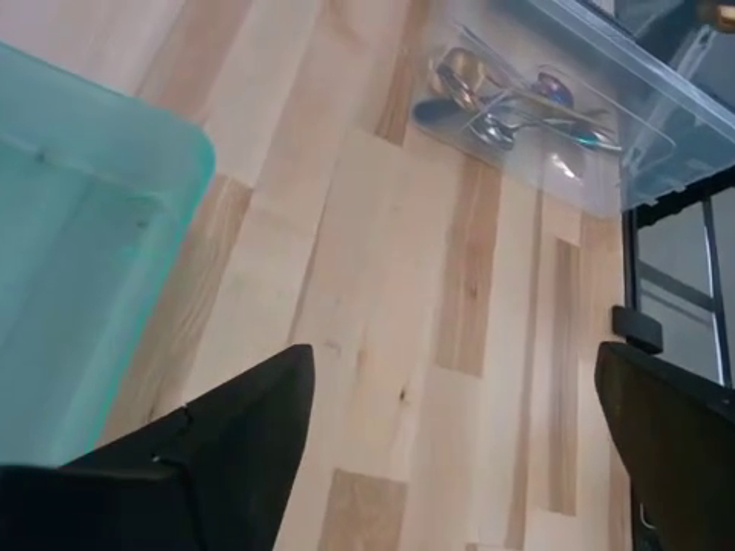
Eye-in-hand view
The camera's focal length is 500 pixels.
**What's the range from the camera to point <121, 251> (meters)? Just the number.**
0.270

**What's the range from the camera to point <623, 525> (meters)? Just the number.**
0.336

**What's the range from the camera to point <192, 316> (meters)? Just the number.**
0.273

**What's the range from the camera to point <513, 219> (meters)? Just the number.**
0.394

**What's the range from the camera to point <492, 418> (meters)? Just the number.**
0.324

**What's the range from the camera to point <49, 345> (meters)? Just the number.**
0.244

